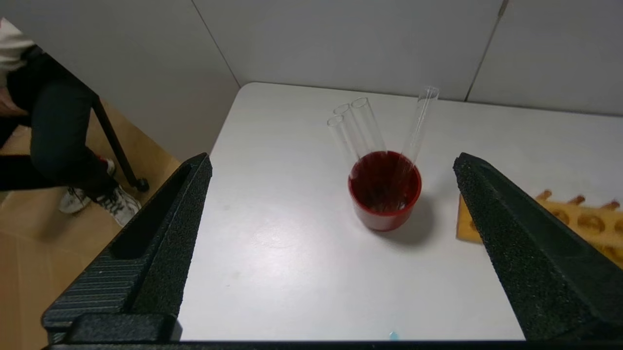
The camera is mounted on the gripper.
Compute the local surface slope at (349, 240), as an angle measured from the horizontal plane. 0°
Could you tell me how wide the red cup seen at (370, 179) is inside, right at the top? 7.3 centimetres
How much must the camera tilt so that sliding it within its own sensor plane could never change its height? 27°
